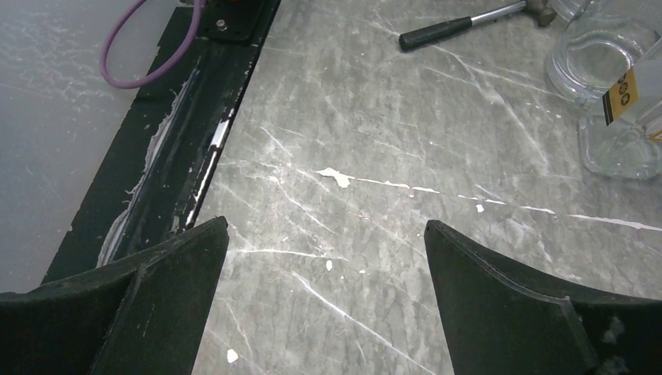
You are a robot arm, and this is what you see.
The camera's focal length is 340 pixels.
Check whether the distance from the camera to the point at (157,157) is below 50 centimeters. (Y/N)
Y
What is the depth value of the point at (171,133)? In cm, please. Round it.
36 centimeters
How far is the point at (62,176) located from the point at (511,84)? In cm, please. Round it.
47 centimeters
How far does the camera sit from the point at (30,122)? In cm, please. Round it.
38 centimeters
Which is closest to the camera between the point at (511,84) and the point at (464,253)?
the point at (464,253)
